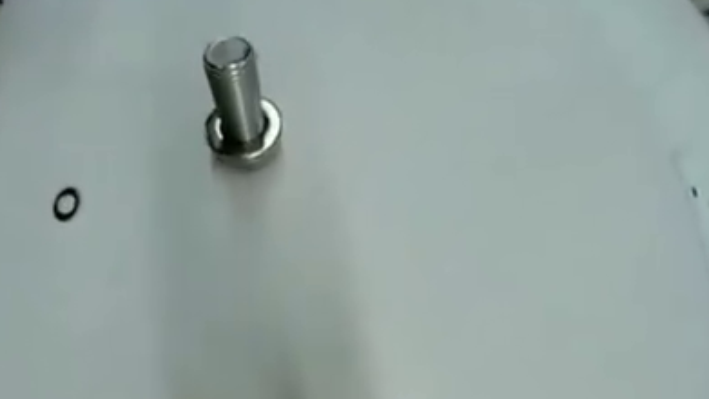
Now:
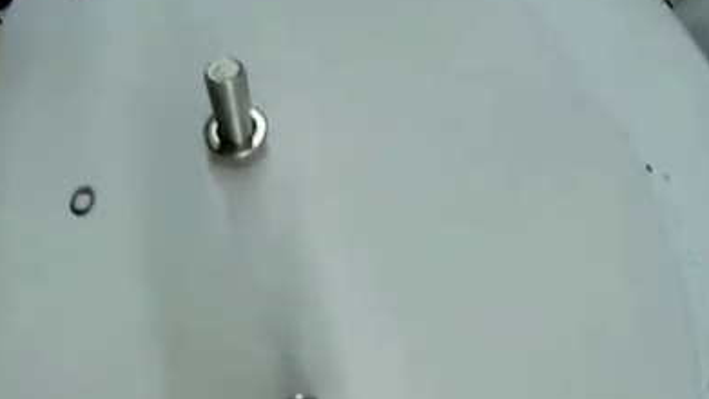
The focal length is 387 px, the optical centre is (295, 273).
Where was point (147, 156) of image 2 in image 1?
[142, 152]
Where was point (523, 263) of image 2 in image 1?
[559, 291]
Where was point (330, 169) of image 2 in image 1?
[351, 175]
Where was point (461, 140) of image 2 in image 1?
[497, 148]
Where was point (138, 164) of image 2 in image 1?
[132, 160]
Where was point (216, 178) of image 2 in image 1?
[219, 179]
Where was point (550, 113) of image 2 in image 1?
[589, 122]
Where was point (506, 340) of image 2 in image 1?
[536, 377]
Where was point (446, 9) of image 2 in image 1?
[480, 3]
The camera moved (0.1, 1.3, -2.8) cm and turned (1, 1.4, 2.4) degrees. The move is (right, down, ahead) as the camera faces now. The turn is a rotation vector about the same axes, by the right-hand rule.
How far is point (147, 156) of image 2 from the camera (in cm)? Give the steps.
Same point in image 1: (142, 152)
Lens distortion: too large to triangulate
Estimated depth ≈ 21.6 cm
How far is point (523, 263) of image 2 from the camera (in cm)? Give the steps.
Same point in image 1: (559, 291)
Lens distortion: too large to triangulate
Estimated depth ≈ 20.6 cm
